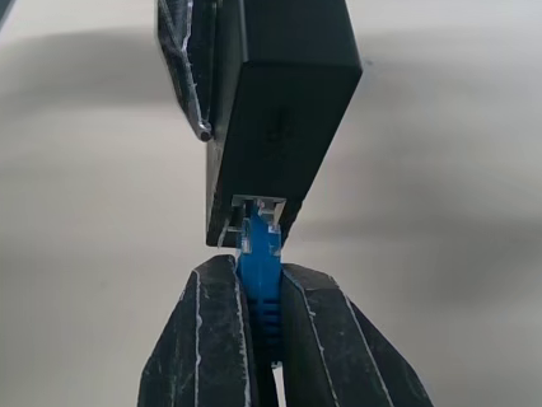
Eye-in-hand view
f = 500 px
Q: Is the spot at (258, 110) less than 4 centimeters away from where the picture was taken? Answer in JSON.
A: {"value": false}
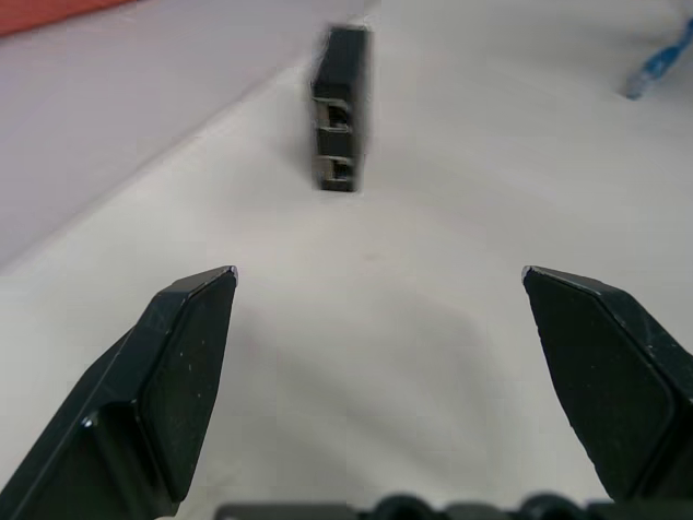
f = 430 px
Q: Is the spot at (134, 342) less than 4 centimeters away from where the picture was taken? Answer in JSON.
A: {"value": false}
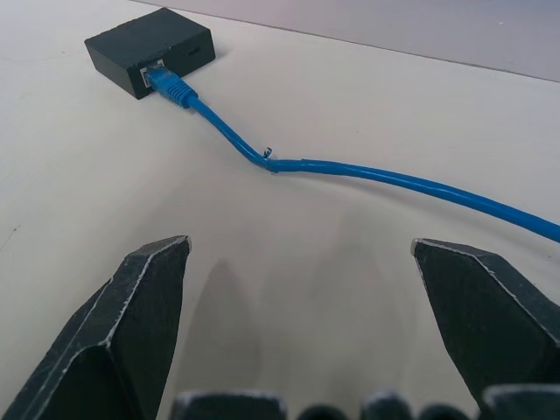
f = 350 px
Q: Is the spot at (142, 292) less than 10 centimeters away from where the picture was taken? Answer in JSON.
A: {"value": true}
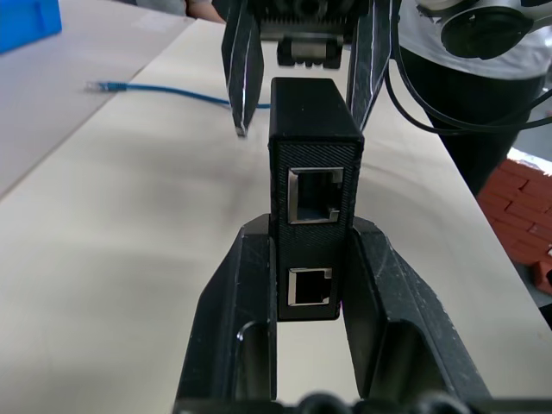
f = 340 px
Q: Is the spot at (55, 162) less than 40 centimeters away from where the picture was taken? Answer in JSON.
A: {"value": true}
